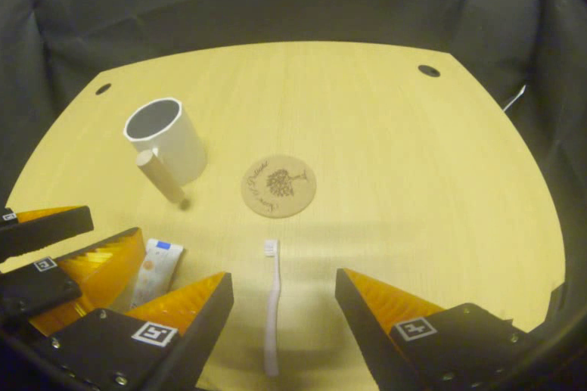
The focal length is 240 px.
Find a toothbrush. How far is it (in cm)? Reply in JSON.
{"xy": [270, 242], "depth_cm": 23.4}
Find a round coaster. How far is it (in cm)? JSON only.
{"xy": [280, 178], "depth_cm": 28.5}
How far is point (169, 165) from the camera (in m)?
0.248
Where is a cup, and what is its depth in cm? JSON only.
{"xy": [169, 128], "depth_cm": 22.3}
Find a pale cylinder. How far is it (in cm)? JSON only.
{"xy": [149, 162], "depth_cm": 19.1}
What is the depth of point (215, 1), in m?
0.489
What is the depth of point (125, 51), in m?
0.601
